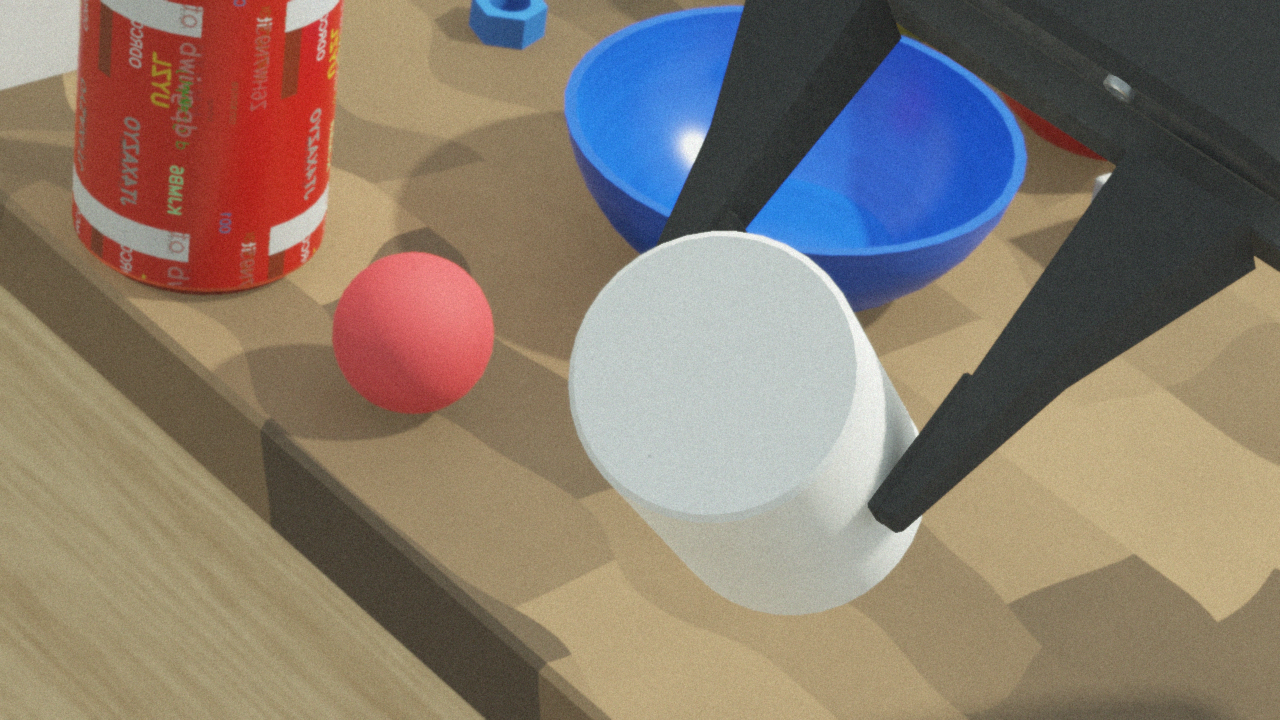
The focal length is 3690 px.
depth reading for the nut seen at [508, 22]: 106.4 centimetres
lens-to-spot at pixel [722, 30] distance: 101.9 centimetres
more remote of the cylinder seen at [743, 419] and the ball seen at [412, 333]: the ball
